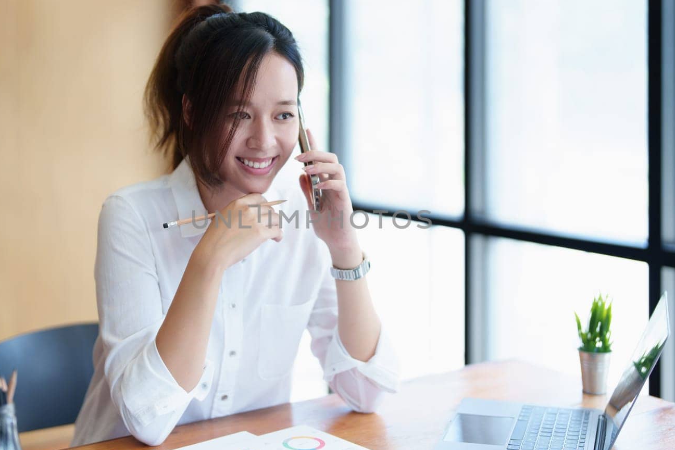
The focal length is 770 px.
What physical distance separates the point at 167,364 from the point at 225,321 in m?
0.27

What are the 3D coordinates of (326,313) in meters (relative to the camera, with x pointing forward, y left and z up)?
(1.71, 0.02, -0.20)

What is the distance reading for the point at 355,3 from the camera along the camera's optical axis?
322 centimetres

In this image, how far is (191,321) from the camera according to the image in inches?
52.4

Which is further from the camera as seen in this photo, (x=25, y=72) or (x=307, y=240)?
(x=25, y=72)

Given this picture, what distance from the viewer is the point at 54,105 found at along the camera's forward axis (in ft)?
10.7

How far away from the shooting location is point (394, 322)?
3.18m

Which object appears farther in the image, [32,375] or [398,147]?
[398,147]

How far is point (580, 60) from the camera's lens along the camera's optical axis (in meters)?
2.36

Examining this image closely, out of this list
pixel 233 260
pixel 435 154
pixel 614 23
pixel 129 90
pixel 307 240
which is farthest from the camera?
pixel 129 90

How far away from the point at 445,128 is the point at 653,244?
935mm

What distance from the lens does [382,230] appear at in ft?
10.6

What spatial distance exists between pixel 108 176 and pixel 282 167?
2.00 metres

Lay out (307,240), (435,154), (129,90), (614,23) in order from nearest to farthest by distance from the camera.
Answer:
(307,240), (614,23), (435,154), (129,90)

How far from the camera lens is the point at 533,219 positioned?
8.35 ft

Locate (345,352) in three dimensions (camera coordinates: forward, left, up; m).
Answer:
(1.56, -0.02, -0.26)

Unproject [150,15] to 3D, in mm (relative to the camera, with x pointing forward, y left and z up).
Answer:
(3553, 872, 976)

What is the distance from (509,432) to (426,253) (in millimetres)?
1671

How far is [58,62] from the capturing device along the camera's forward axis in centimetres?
327

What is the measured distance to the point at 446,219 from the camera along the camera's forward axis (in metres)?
2.82

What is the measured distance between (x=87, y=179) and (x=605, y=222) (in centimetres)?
220

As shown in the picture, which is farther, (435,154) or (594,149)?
(435,154)

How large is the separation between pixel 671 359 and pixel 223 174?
1.36 m
